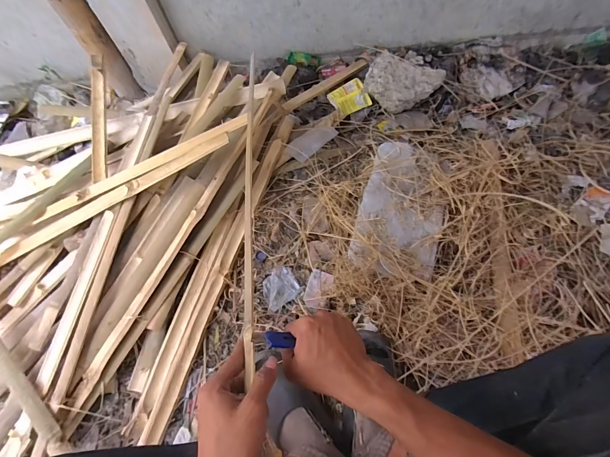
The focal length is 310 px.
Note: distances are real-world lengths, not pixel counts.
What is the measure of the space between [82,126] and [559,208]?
4.779 ft

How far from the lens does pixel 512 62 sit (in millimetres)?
989

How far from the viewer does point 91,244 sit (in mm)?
766

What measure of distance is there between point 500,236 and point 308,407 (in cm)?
56.6

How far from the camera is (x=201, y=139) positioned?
29.71 inches

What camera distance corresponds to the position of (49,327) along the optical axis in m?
0.706

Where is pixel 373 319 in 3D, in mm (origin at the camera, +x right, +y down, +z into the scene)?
(158, 208, 709)

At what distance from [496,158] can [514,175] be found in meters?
0.067

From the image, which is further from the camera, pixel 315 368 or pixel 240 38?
pixel 240 38

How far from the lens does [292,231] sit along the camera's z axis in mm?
843

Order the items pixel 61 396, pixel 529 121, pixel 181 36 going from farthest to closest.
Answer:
pixel 181 36 → pixel 529 121 → pixel 61 396

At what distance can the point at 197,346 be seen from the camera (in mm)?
731

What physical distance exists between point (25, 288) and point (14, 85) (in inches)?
33.95

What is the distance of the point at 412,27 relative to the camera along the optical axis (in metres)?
0.987

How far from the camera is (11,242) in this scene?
0.814 m

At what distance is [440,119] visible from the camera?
3.129 ft

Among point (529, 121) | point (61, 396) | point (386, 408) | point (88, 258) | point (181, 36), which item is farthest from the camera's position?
point (181, 36)

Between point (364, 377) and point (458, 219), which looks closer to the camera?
point (364, 377)

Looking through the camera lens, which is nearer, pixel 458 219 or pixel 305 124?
pixel 458 219

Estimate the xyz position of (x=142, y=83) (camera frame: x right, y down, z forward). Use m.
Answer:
(-0.567, -0.510, 1.112)

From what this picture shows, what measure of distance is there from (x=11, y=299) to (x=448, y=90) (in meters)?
1.310

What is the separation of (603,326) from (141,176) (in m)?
1.105

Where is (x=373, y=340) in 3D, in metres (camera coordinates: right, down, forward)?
(0.151, 0.244, 0.673)
